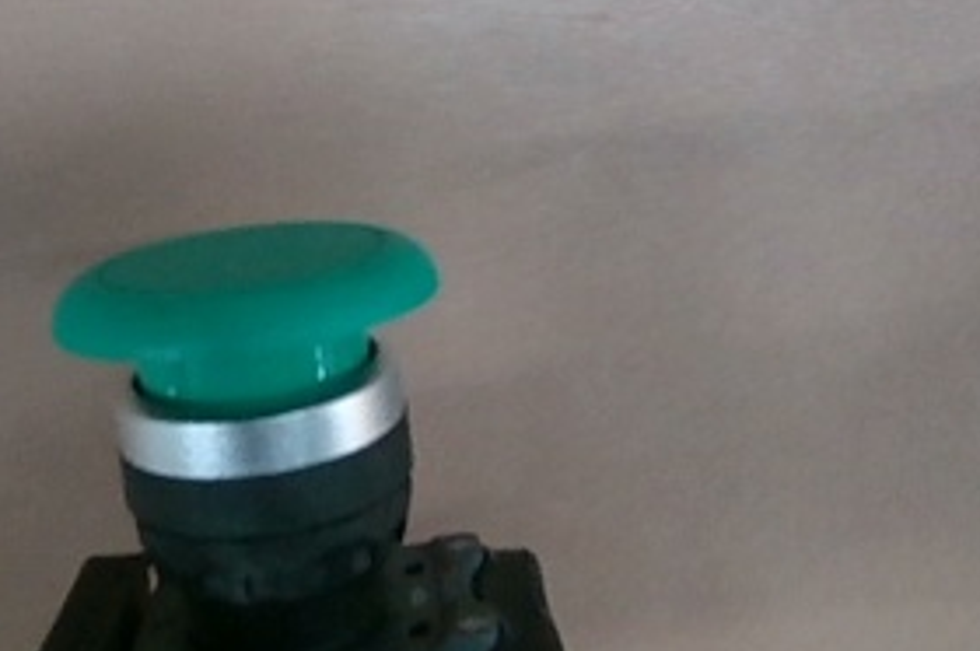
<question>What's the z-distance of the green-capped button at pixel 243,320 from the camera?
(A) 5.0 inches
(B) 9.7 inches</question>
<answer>A</answer>
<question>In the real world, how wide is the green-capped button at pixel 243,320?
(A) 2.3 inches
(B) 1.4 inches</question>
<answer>B</answer>
